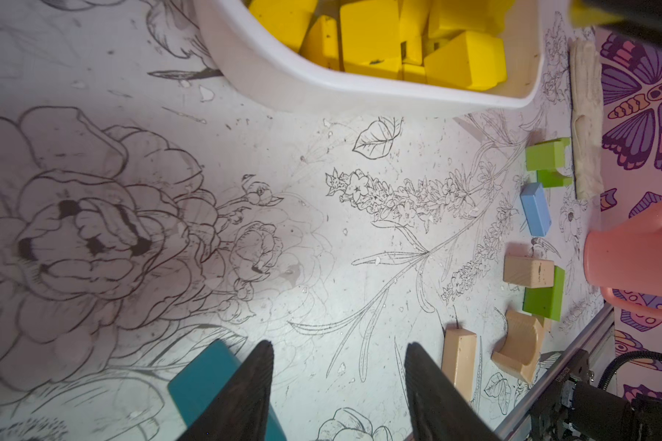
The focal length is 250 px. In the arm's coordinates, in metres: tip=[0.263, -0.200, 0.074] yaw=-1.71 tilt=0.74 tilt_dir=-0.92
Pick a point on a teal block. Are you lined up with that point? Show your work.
Teal block: pixel (202, 377)
Spot straight below the gripper: (282, 308)
Gap right in the picture ~ -0.042 m
Gap up in the picture ~ -0.023 m
Picture right, in the arm's axes = (cos(yaw), sin(yaw)) = (cos(-1.71), sin(-1.71)) = (-0.139, -0.990)
Picture up, in the arm's axes = (-sin(yaw), cos(yaw)) = (0.990, -0.139)
Move = gap right * picture right + gap up * picture up = -0.042 * (-0.139, -0.990) + (-0.023) * (0.990, -0.139) = (-0.017, 0.045) m
Target = tip + move = (0.263, -0.200) + (-0.017, 0.045) = (0.246, -0.155) m
Length of the move = sqrt((-0.017)**2 + 0.045**2) = 0.048 m
Lined up (within 0.02 m)? 0.048 >= 0.02, so no
